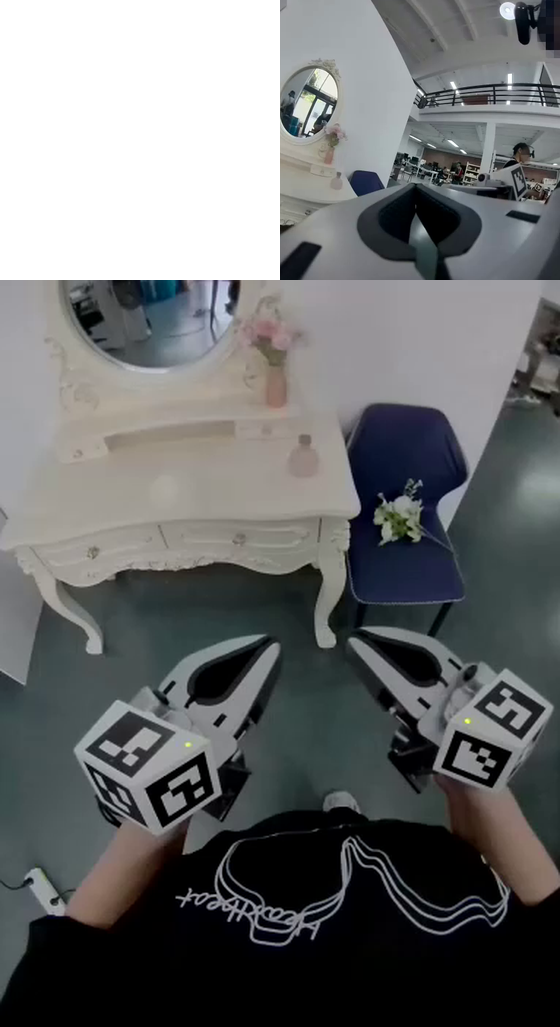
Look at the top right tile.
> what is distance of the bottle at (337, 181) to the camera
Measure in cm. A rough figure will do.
Maybe 50 cm.
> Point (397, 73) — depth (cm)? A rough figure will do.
I'd say 109 cm.
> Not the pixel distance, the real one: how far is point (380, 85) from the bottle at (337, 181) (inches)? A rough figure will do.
Around 38 in.
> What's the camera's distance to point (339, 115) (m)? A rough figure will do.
Point (339, 115) sits about 0.70 m away.
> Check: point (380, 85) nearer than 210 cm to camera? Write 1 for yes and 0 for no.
1
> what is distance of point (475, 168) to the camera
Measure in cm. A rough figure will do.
581 cm, roughly.
